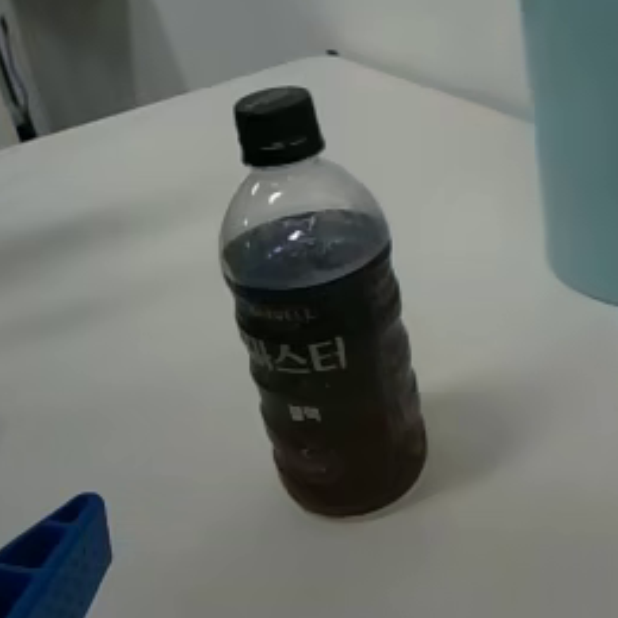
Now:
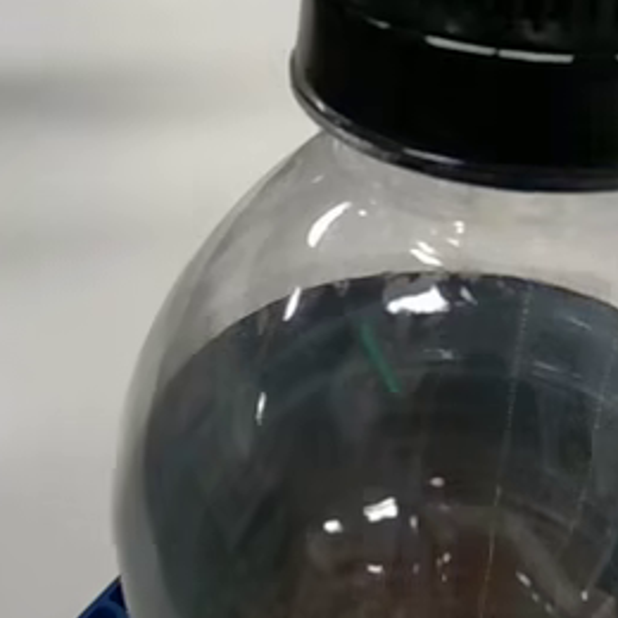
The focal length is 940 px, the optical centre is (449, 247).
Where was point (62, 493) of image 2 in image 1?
[166, 387]
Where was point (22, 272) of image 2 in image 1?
[110, 314]
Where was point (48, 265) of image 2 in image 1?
[122, 308]
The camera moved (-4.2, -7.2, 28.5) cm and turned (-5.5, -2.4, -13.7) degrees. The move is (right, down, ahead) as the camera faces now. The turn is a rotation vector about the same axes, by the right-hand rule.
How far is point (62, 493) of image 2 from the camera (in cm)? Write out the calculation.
Match in image 1: (166, 387)
Lens distortion: small
With the camera's turn undone = (166, 387) rotated by (5.5, 2.4, 13.7) degrees = (196, 231)
Shift in y = 231 - 493 = -262 px
Pixels from centre = 231 - 247 = -16 px
Depth = (focal length · move down - pixels from centre · move ahead) / shift = (940 · (-7.2) - (-16) · 28.5) / (-262) = (-6768 - (-456)) / (-262) = -6312 / (-262) = 24.1 cm
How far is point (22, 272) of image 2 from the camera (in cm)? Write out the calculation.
Match in image 1: (110, 314)
Lens distortion: small
With the camera's turn undone = (110, 314) rotated by (5.5, 2.4, 13.7) degrees = (158, 148)
Shift in x = 158 - 22 = 136 px
Pixels from centre = 158 - 449 = -291 px
Depth = (focal length · move right - pixels from centre · move ahead) / shift = (940 · (-4.2) - (-291) · 28.5) / 136 = (-3948 - (-8293.5)) / 136 = 4345.5 / 136 = 32.0 cm
